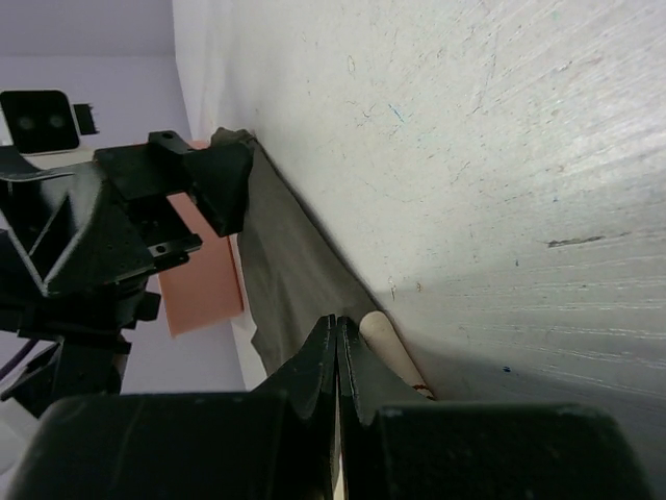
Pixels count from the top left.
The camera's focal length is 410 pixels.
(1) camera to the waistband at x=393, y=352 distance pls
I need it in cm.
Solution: 12.0
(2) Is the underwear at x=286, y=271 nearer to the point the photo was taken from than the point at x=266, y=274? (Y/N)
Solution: Y
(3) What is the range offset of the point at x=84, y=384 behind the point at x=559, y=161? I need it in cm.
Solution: 24.0
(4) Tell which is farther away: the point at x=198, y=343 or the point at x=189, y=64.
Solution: point at x=198, y=343
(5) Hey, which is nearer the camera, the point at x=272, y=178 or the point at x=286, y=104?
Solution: point at x=286, y=104
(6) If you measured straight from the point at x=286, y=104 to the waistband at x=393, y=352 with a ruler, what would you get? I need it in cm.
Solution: 12.1
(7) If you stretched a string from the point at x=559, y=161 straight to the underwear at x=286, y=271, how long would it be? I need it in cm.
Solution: 16.0
